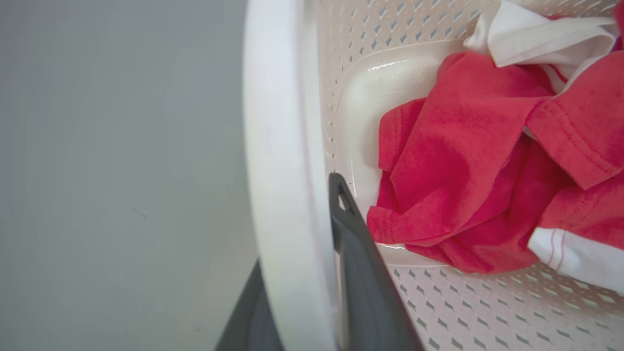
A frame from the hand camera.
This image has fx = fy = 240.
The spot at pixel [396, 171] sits 6.6 in from the camera.
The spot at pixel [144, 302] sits 8.2 in from the camera.
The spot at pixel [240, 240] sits 8.0 in from the camera.
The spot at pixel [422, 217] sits 6.1 in from the camera.
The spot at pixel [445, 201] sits 5.9 in from the camera.
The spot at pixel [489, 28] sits 6.1 in from the camera.
